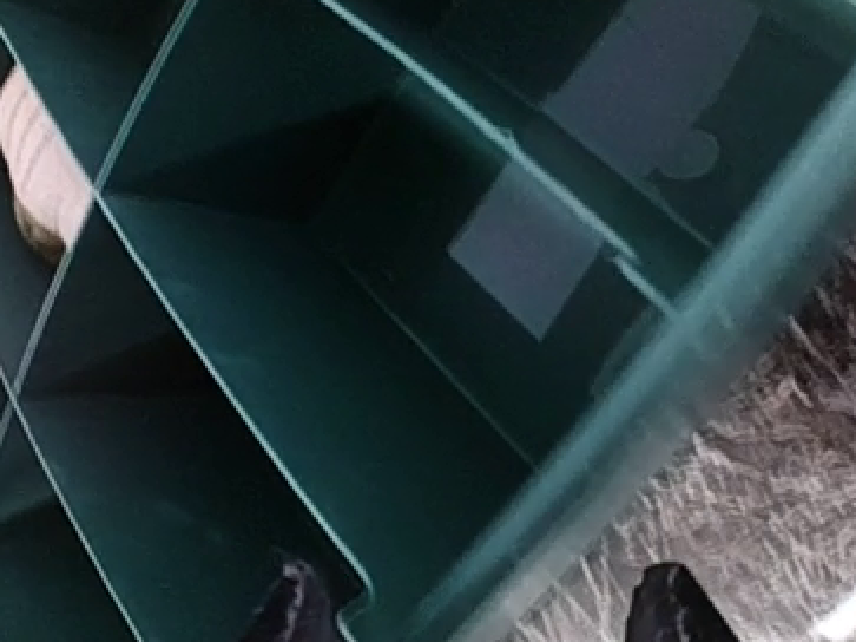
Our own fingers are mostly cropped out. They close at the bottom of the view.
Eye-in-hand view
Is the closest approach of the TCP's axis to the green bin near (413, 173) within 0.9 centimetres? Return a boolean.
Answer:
false
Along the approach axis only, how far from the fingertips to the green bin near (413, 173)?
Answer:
13.0 centimetres
